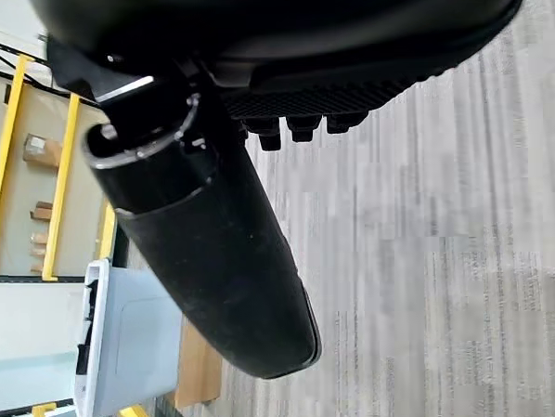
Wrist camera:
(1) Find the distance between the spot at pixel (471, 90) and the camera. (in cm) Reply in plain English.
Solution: The distance between the lens and the spot at pixel (471, 90) is 60.8 cm.
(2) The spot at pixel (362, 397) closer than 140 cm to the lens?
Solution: Yep
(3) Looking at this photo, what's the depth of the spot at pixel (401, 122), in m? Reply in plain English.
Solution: The z-distance from the camera to the spot at pixel (401, 122) is 0.725 m.
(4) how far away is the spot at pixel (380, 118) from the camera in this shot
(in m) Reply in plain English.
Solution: The depth of the spot at pixel (380, 118) is 0.775 m.
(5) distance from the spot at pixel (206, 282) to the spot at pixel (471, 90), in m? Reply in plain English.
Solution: distance from the spot at pixel (206, 282) to the spot at pixel (471, 90) is roughly 0.746 m
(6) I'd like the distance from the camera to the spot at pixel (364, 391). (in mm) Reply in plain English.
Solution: Along the camera's viewing axis, the spot at pixel (364, 391) is 675 mm out.
